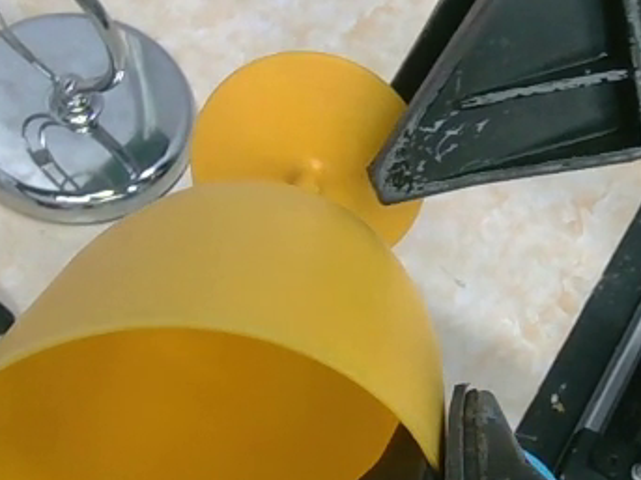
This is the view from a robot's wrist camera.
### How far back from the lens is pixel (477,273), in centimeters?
56.5 centimeters

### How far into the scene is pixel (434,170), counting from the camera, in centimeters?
23.9 centimeters

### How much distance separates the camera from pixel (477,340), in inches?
21.5 inches

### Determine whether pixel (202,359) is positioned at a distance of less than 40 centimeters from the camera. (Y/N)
Y

